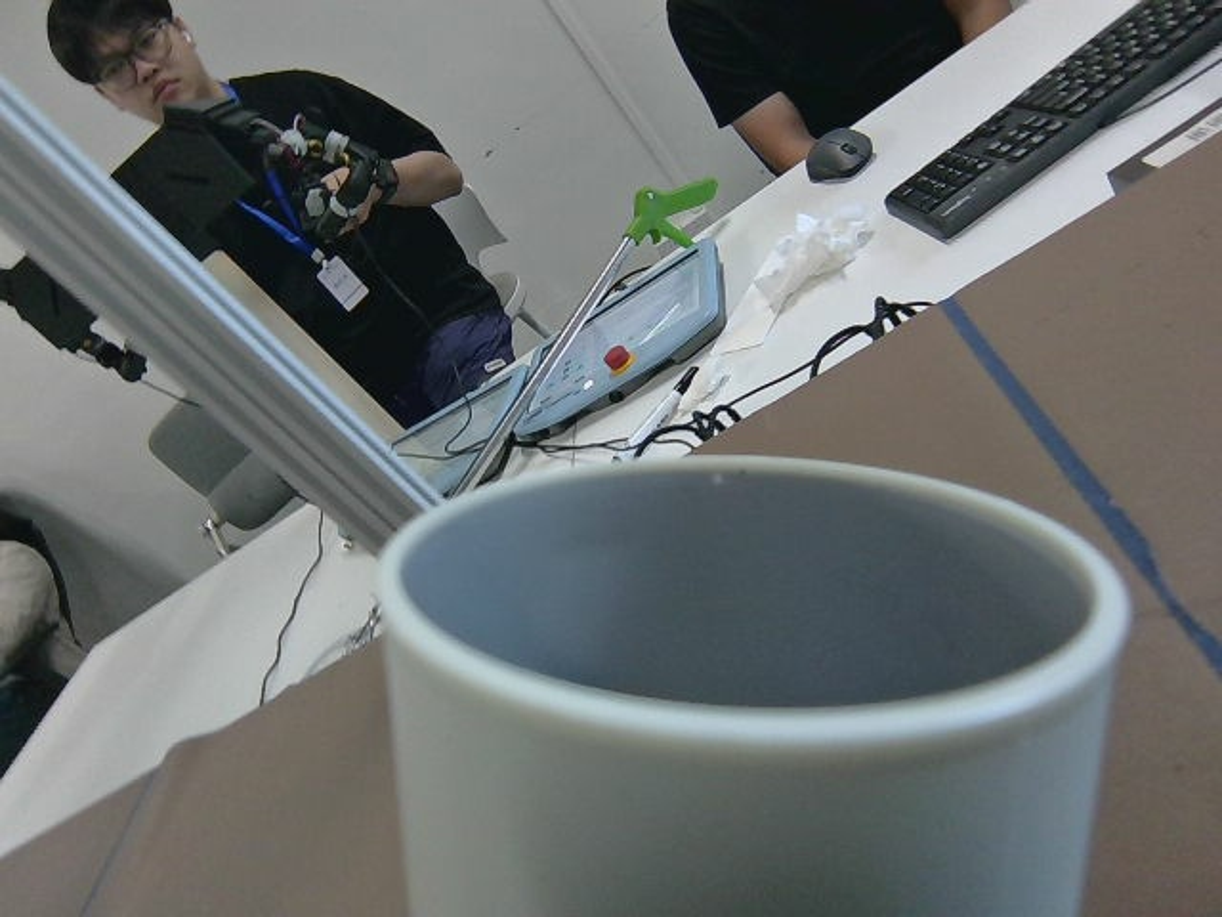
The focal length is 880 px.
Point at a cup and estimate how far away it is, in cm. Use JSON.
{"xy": [697, 686], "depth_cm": 14.7}
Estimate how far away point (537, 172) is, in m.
2.38
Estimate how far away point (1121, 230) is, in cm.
51.5
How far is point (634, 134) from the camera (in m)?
2.34
